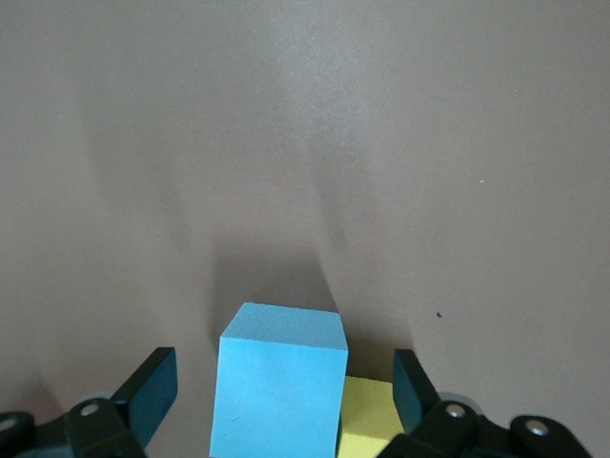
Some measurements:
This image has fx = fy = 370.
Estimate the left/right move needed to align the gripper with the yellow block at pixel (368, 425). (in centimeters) right by 4.1
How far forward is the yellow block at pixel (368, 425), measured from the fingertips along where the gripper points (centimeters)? 1.9
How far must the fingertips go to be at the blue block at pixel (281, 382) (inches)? 0.3
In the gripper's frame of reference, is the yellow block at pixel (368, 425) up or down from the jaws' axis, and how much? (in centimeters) down by 3.7
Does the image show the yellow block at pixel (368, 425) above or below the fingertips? below
